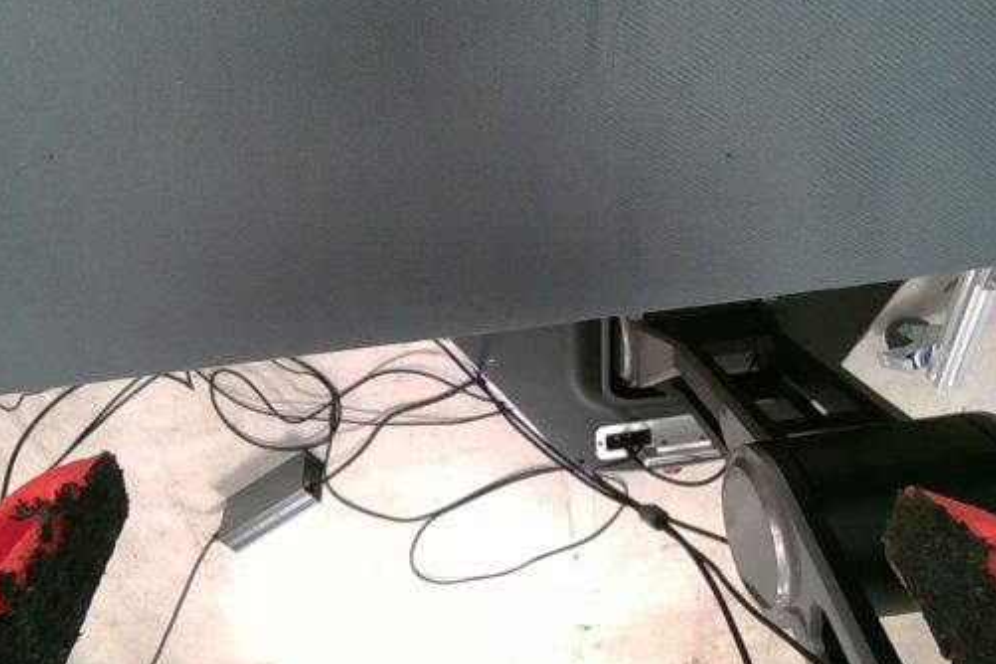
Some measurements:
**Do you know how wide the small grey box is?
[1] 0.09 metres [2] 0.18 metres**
1

